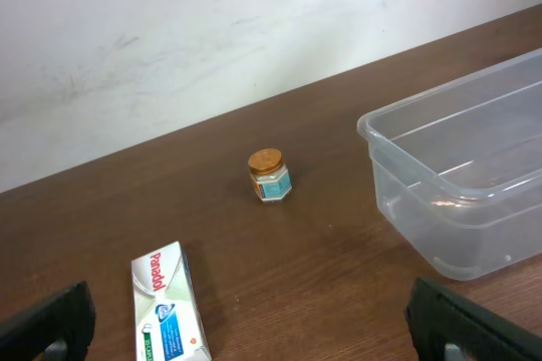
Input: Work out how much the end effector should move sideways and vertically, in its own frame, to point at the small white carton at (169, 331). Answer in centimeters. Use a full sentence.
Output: Aligning the claw with the small white carton at (169, 331) in the gripper's own frame takes 6.4 cm to the left and 14.1 cm down.
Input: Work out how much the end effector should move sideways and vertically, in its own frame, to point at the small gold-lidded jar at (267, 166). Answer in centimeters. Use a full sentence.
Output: The in-plane displacement from the gripper axis to the small gold-lidded jar at (267, 166) amounts to 1.5 cm to the right and 7.2 cm down.
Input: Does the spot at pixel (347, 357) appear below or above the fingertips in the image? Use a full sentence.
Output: The spot at pixel (347, 357) appears below the fingertips in the image.
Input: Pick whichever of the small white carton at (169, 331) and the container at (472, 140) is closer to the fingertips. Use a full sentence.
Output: Considering the small white carton at (169, 331) and the container at (472, 140), the one nearest the gripper tips turns out to be the small white carton.
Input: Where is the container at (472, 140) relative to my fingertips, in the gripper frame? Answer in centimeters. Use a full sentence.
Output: In the gripper frame, the offset from the fingertips to the container at (472, 140) is 22.2 cm to the right, 3.5 cm down and 24.3 cm forward.
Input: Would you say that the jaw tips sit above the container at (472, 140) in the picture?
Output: No.
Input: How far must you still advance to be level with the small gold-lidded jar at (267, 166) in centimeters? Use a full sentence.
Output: Along the gripper's pointing direction, the small gold-lidded jar at (267, 166) lies ahead of the fingertips by 26.0 cm.
